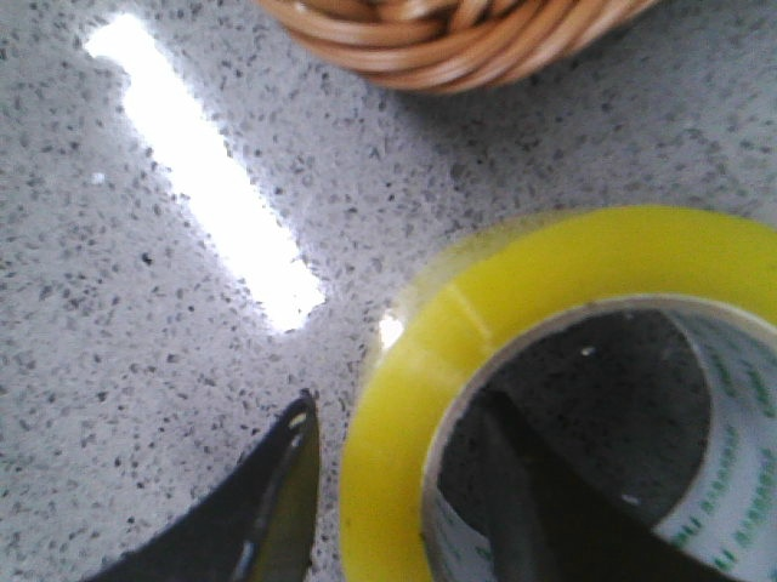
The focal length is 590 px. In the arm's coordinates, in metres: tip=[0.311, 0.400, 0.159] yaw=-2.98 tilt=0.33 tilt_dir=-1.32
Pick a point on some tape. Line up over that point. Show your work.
Tape: at (519, 281)
Spot straight below the gripper: (396, 439)
Gap right in the image ~ 0.022 m
Gap up in the image ~ 0.031 m
Image right, in the arm's axes = (cos(yaw), sin(yaw)) = (cos(-2.98), sin(-2.98)) = (-0.987, -0.161)
Image up, in the arm's axes = (-sin(yaw), cos(yaw)) = (0.161, -0.987)
Move = gap right * image right + gap up * image up = 0.022 * (-0.987, -0.161) + 0.031 * (0.161, -0.987) = (-0.017, -0.034) m
Target = tip + move = (0.311, 0.400) + (-0.017, -0.034) = (0.294, 0.366) m
Length of the move = sqrt((-0.017)**2 + (-0.034)**2) = 0.038 m
Already lined up (within 0.02 m)? 0.038 >= 0.02, so no
